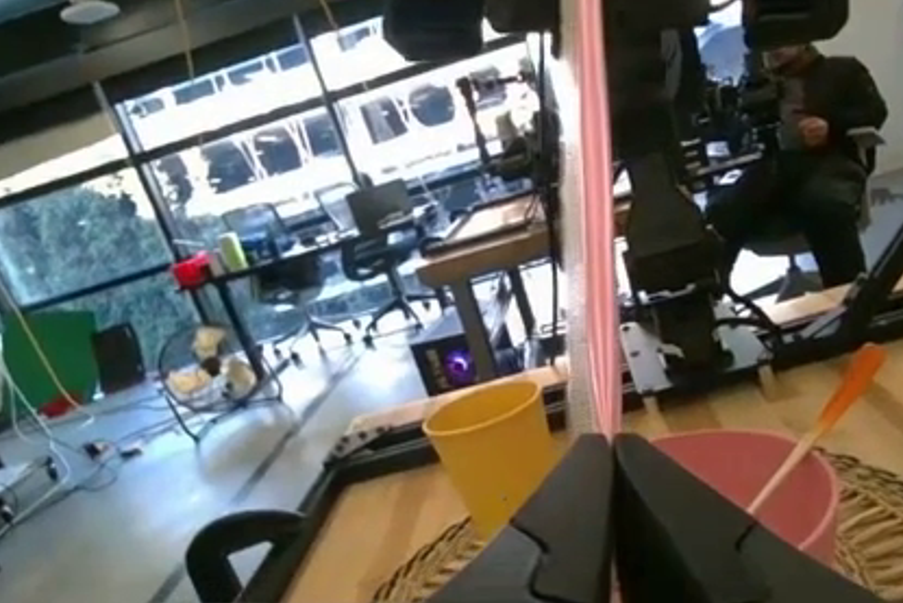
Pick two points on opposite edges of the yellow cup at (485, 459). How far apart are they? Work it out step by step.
Actual size ≈ 7.0 cm
Endpoints: (450, 478), (547, 428)
Apparent size = √((547 - 450)² + (478 - 428)²) = 109 px
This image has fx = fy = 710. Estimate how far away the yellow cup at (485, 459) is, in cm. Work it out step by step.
Distance = focal length · actual size / apparent size = 710 · 7.0 / 109 = 45.6 cm
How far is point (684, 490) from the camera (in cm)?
8.4
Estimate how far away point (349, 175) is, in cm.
449.8
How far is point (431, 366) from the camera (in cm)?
268.3
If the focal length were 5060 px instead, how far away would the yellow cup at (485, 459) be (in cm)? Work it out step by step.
Distance = focal length · actual size / apparent size = 5060 · 7.0 / 109 = 325.0 cm
